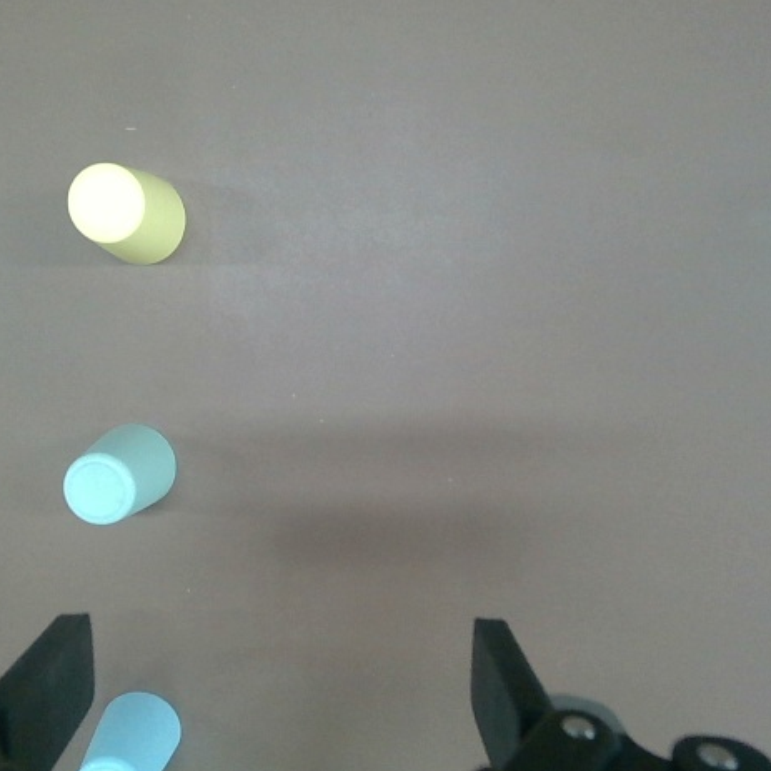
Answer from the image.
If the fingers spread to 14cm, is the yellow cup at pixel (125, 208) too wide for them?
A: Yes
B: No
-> B
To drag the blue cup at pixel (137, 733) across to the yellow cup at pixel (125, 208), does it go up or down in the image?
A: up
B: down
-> A
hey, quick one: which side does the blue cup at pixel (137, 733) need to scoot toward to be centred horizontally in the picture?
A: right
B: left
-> A
